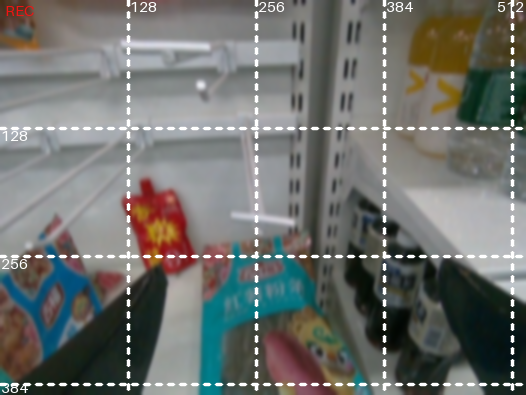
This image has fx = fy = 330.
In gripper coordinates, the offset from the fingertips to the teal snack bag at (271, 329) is 7 millimeters to the left, 291 millimeters down and 219 millimeters forward.
